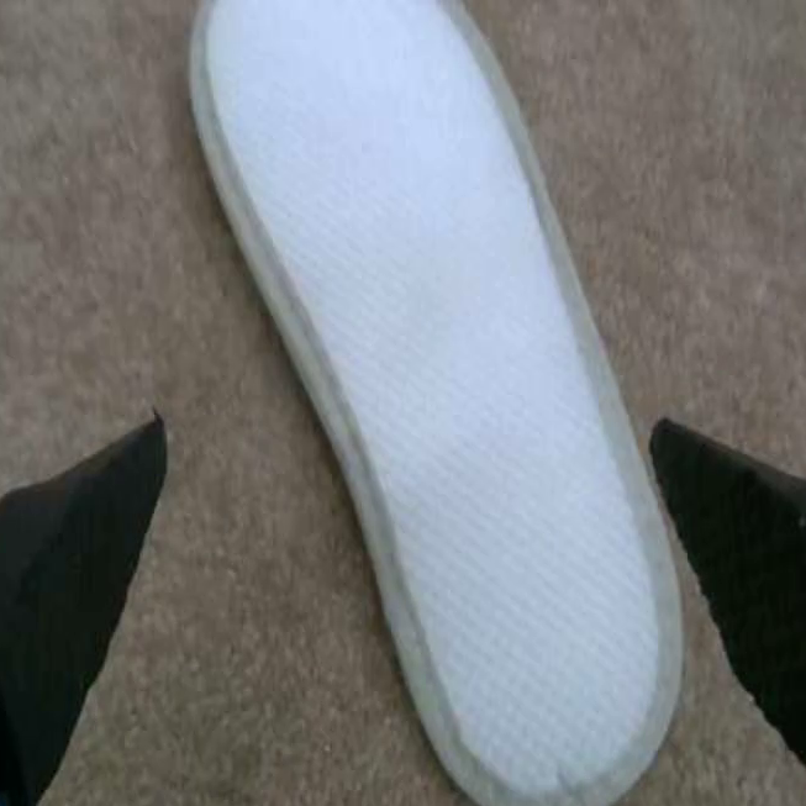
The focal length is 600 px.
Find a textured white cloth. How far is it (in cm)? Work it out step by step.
Position in the image: (363, 137)
Opposite edges: (330, 434), (595, 332)
Size in the image = √((595 − 330)² + (434 − 332)²) = 284 px
True size ≈ 8.6 cm
Distance = focal length × true size ÷ size in the image = 600 × 8.6 ÷ 284 = 18.2 cm
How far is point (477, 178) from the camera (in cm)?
18.7
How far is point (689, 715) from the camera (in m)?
0.164
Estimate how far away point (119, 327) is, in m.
0.181
